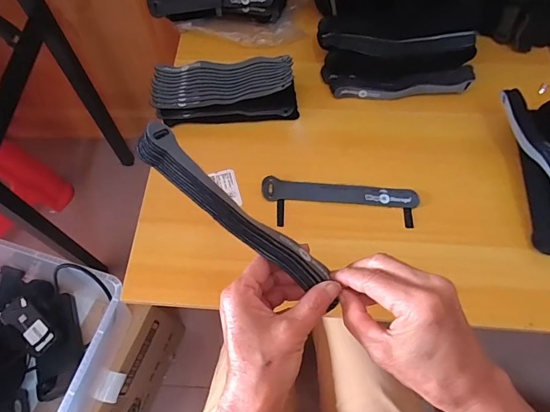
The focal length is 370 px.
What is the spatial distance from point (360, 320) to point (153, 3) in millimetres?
574

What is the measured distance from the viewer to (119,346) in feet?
1.95

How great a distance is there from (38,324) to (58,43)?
533mm

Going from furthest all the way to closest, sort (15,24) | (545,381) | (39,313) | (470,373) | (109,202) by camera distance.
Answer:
(109,202)
(545,381)
(15,24)
(39,313)
(470,373)

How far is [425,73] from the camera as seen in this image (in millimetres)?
551

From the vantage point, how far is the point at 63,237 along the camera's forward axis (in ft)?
2.33

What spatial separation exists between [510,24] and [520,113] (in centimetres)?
19.5

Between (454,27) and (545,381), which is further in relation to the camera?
(545,381)

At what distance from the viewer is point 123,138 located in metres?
1.00

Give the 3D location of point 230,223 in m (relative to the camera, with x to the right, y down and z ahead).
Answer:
(-0.034, 0.013, 0.280)

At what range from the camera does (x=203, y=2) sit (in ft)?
1.92

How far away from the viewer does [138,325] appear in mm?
626

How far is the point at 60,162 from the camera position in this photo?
1.03 metres

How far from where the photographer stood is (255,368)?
24.3 centimetres

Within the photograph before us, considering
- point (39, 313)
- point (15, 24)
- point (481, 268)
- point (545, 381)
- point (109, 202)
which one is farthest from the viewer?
point (109, 202)

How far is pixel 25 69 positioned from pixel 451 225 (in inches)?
28.23

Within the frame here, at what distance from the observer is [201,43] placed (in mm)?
609

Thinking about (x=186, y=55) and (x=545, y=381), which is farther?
(x=545, y=381)

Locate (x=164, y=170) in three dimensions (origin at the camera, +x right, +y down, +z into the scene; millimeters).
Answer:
(-85, -27, 277)

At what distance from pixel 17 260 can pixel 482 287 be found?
2.381 feet

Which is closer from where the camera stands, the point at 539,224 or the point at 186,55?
the point at 539,224

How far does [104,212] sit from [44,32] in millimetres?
581

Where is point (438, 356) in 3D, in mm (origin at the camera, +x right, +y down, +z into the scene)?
(101, 94, 239)
